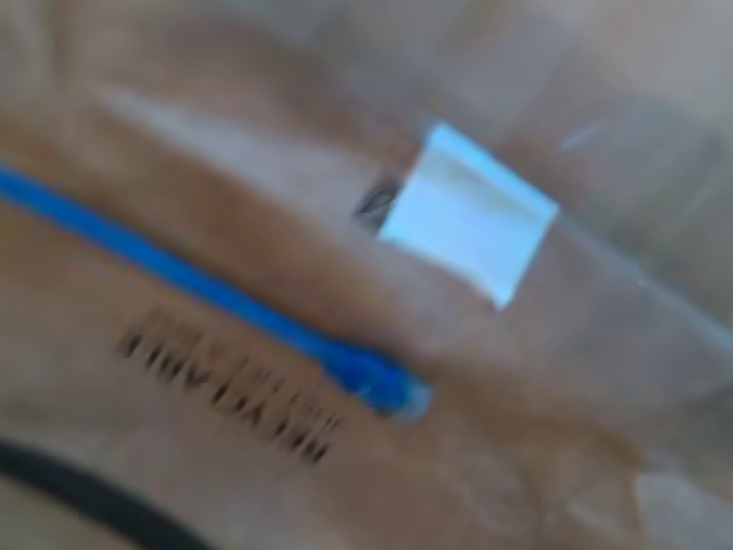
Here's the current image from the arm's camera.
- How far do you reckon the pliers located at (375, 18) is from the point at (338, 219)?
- I can't spot any pliers.
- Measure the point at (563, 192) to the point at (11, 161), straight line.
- 217 mm
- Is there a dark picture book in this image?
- nope
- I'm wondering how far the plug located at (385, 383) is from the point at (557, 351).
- 74 mm
